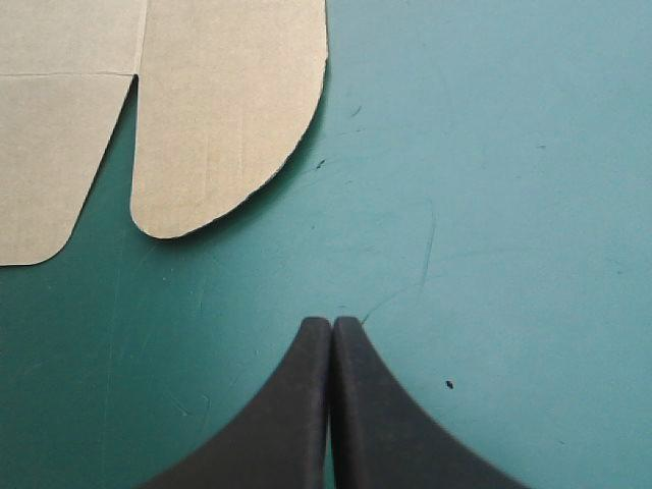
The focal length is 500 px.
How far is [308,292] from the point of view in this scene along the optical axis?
0.216 metres

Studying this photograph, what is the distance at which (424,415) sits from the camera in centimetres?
7.9

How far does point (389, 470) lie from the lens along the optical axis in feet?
0.206

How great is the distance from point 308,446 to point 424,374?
14.1cm

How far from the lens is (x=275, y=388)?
0.281ft

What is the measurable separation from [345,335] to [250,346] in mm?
113

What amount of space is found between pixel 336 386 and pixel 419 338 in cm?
11.7

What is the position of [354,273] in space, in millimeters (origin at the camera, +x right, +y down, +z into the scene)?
(13, 23, 218)

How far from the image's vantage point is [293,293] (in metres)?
0.216

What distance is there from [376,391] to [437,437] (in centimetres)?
1.5

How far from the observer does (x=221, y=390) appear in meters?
0.204

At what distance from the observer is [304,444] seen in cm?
6.9

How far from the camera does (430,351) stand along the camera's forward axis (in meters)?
0.204

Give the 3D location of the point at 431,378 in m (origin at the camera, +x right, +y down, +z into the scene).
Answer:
(0.042, 0.062, 0.200)

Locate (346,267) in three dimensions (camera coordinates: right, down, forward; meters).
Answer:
(0.010, 0.020, 0.219)

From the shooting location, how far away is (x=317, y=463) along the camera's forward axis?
6.5 cm
